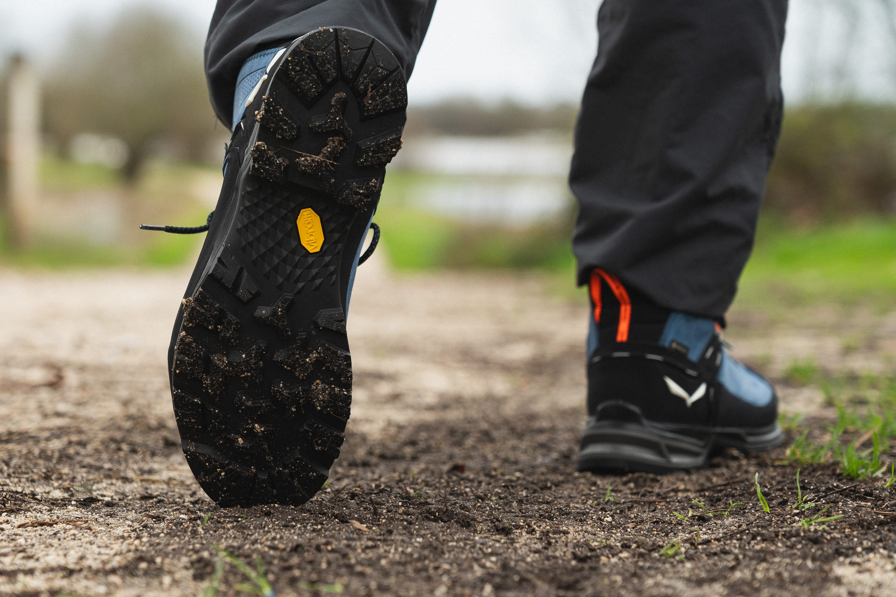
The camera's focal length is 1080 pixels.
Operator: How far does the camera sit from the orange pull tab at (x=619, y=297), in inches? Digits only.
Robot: 31.5
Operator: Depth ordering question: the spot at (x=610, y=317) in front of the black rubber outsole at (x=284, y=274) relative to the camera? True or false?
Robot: False.
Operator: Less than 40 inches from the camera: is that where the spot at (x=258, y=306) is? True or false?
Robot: True.
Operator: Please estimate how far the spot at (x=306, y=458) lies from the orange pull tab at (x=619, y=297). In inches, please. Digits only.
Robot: 10.8
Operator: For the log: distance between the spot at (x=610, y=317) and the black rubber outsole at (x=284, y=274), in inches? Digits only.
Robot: 10.7
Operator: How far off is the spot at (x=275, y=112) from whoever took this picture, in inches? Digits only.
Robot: 25.1
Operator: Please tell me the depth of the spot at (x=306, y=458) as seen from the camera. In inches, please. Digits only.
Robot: 25.7
